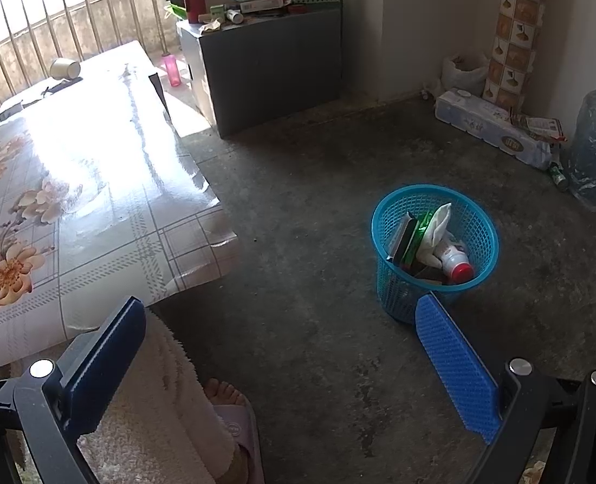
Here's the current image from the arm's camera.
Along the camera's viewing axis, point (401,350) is 26.1 inches out.
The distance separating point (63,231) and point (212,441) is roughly 12.4 inches.
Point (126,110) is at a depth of 16.2 inches.
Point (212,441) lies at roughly 14.8 inches from the camera.
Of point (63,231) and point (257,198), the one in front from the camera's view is point (63,231).
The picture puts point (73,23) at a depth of 57.5 inches.
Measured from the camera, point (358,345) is 26.7 inches away.
